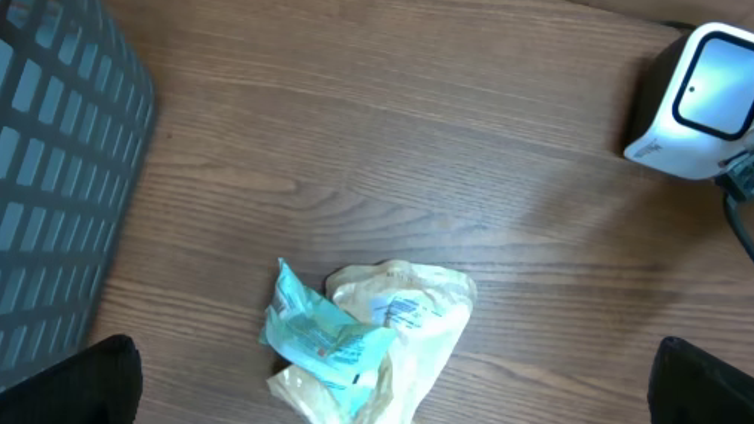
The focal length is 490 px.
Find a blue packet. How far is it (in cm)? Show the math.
Location: (338, 347)
Opposite edges: (269, 306), (377, 375)
Size in pixels = √((377 − 269)² + (375 − 306)²) = 128 px
Actual size ≈ 10.3 cm
Distance = focal length × actual size / size in pixels = 490 × 10.3 / 128 = 39.4 cm
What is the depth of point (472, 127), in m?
0.482
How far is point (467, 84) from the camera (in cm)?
48.8
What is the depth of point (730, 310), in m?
0.473
